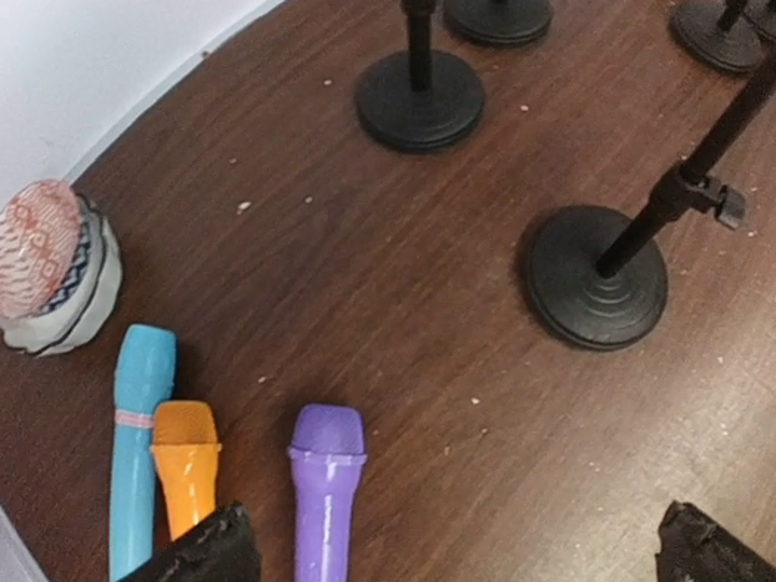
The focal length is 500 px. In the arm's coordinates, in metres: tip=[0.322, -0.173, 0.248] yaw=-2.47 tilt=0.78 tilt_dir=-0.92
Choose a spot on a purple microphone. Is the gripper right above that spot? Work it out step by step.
Purple microphone: pixel (322, 502)
Where the gripper would land: (450, 485)
Offset right in the image ≈ -0.077 m
Offset up in the image ≈ -0.013 m
Image right, in the arm's axes = (cos(yaw), sin(yaw)) = (cos(-2.47), sin(-2.47)) = (-0.783, -0.622)
Image up, in the arm's axes = (-sin(yaw), cos(yaw)) = (0.622, -0.783)
Move = offset right * image right + offset up * image up = -0.077 * (-0.783, -0.622) + (-0.013) * (0.622, -0.783) = (0.052, 0.058) m
New position = tip + move = (0.322, -0.173) + (0.052, 0.058) = (0.374, -0.115) m
Distance to move = sqrt(0.052^2 + 0.058^2) = 0.078 m
Lined up (within 0.02 m)? 0.078 >= 0.02, so no
